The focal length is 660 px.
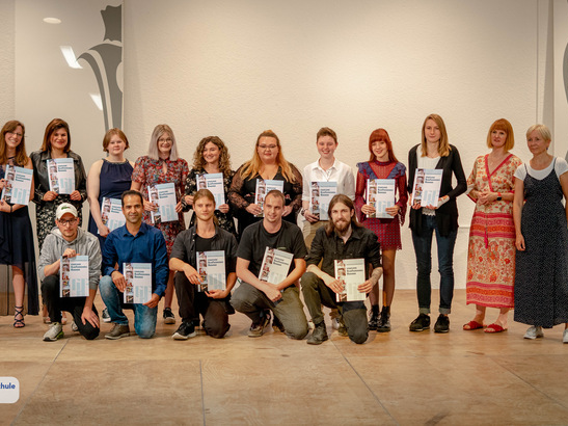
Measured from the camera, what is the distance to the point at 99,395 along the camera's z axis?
129 inches

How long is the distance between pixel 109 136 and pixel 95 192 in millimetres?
463

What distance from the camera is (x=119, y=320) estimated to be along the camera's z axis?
4.63m

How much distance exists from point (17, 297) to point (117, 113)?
232 cm

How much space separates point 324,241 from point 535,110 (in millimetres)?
3740

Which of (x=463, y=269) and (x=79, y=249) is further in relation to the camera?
(x=463, y=269)

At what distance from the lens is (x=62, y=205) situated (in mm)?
4535

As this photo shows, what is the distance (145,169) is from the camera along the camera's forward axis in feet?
16.9

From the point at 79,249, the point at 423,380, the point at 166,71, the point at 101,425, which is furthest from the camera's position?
the point at 166,71

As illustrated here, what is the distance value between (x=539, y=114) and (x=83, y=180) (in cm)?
484

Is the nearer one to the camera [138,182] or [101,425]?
[101,425]

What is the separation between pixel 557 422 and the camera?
303 cm

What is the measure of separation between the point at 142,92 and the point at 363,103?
91.1 inches

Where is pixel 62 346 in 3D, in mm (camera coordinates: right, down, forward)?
(-1451, 876, 4289)

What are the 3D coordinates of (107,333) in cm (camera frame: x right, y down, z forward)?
(-128, 87, 474)

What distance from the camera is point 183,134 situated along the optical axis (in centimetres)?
686

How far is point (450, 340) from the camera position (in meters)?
4.62

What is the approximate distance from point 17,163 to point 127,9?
8.24 ft

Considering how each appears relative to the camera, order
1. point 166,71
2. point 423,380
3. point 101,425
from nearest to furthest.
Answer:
point 101,425 → point 423,380 → point 166,71

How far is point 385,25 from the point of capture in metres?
7.03

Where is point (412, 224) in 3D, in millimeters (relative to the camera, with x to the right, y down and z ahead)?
(948, 88, 4944)

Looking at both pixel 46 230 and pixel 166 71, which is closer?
pixel 46 230

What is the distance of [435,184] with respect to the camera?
480 centimetres
